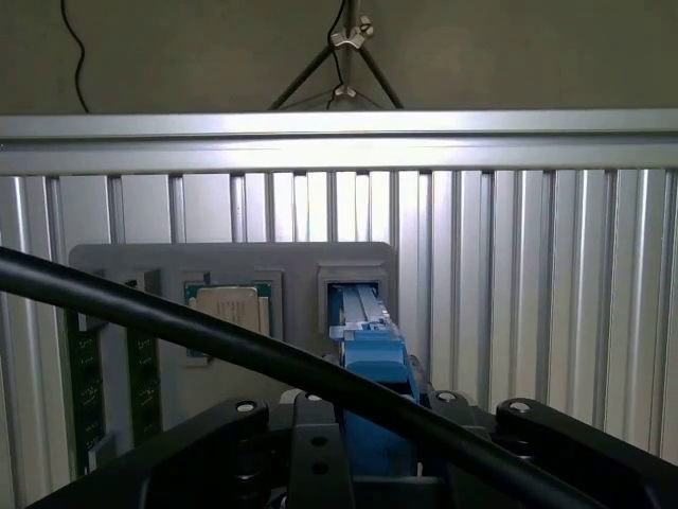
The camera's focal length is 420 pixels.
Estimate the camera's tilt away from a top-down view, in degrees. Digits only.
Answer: 4
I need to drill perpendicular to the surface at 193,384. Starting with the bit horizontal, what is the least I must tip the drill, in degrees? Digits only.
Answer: 88
